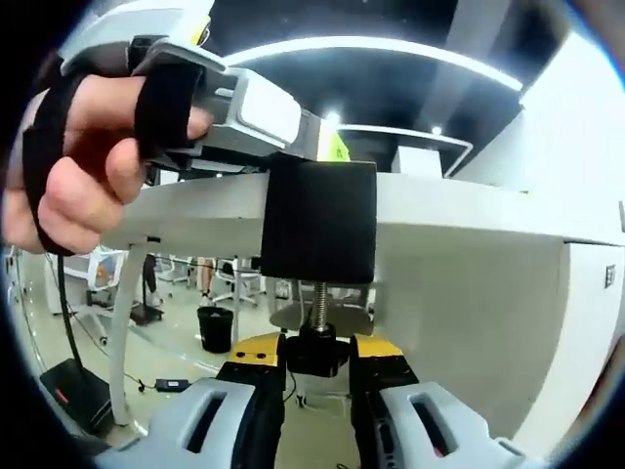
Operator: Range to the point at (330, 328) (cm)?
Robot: It's about 10.4 cm away.
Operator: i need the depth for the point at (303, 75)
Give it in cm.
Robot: Roughly 207.5 cm from the viewpoint.
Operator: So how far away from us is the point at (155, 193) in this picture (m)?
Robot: 0.106 m.
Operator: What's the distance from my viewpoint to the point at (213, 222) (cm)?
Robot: It's 10.6 cm away.
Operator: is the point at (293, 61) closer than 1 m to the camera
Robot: No.
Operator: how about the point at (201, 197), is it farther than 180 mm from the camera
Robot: No.
